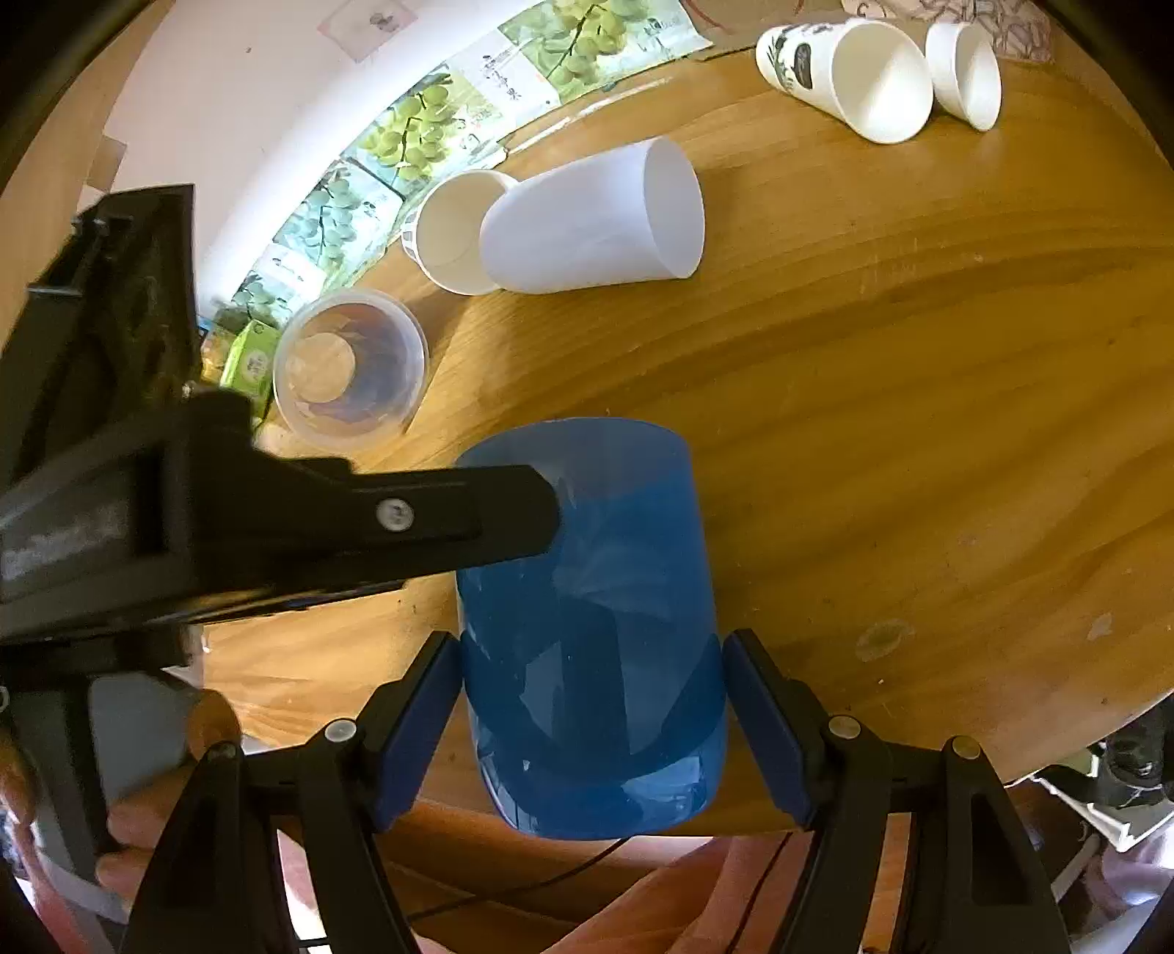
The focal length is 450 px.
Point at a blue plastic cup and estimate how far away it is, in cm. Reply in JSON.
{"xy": [587, 624], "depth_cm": 9.3}
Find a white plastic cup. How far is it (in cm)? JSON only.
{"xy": [594, 219], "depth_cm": 13.9}
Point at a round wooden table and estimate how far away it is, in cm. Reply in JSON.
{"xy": [916, 439], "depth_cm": 11.3}
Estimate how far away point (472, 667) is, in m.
0.102
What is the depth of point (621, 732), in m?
0.090
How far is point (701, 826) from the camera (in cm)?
11.9
